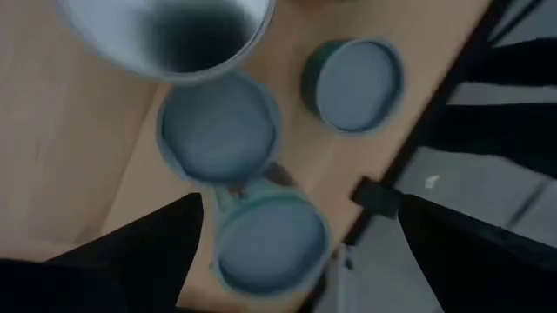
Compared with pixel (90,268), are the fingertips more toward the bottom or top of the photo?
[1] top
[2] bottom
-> 1
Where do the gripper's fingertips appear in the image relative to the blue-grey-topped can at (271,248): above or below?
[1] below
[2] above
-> 2
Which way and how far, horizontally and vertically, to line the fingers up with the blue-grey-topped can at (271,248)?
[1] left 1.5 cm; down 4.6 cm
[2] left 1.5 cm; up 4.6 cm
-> 1
